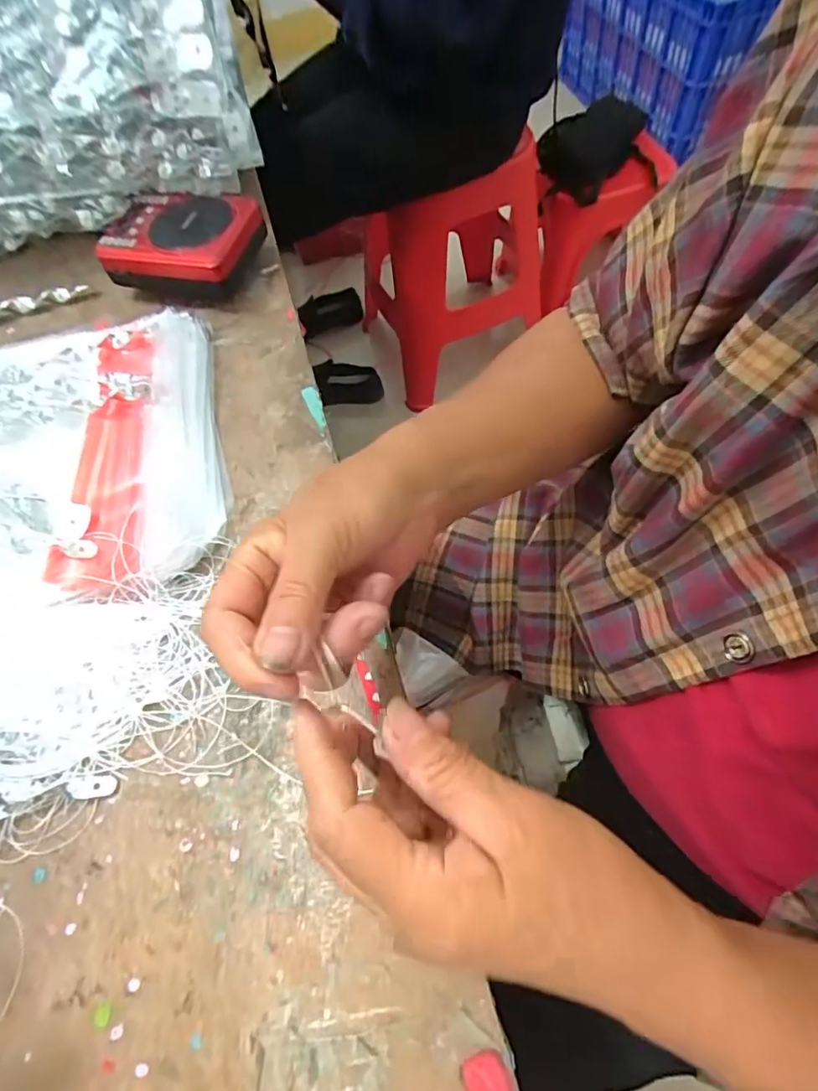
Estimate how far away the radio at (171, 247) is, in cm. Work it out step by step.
Endpoints: (95, 247), (260, 247)
Actual span ≈ 14.1 cm
Span in the image = 260 - 95 = 165 px
Focal length ≈ 540 px
Distance = focal length × actual span / span in the image = 540 × 14.1 / 165 = 46.1 cm
